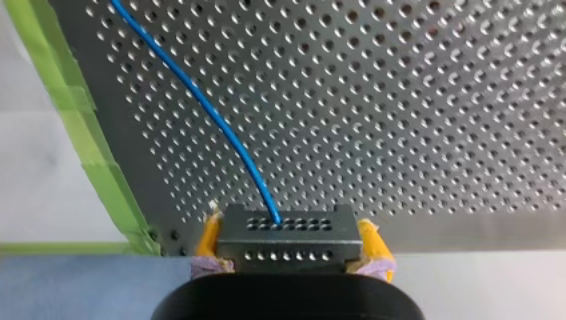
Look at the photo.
### I wonder if the connector seen at (287,235) is further away from the camera than point (98,136).
No

### Depth-wise, which is further back, point (503,240) or point (95,19)?
Probably point (503,240).

### What's nearer the camera in this picture, point (130,31) or point (252,142)?
Point (130,31), by the look of it.

### Estimate the camera's range to point (482,54).
Depth: 32.2 cm.

### From this vantage point, how far off is point (136,211)?
Close to 48.1 cm.

